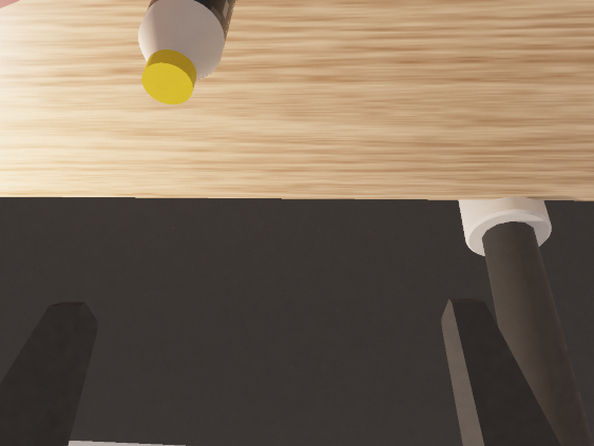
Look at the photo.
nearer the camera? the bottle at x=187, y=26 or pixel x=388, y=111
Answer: bottle at x=187, y=26
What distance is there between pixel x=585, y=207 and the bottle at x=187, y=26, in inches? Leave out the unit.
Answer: 69.9
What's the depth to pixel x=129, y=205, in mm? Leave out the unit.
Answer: 1881
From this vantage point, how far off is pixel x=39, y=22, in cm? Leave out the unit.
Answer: 42.1
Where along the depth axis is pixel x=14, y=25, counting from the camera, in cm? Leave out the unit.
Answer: 42.5
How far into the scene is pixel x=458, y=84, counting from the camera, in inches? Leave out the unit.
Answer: 17.6
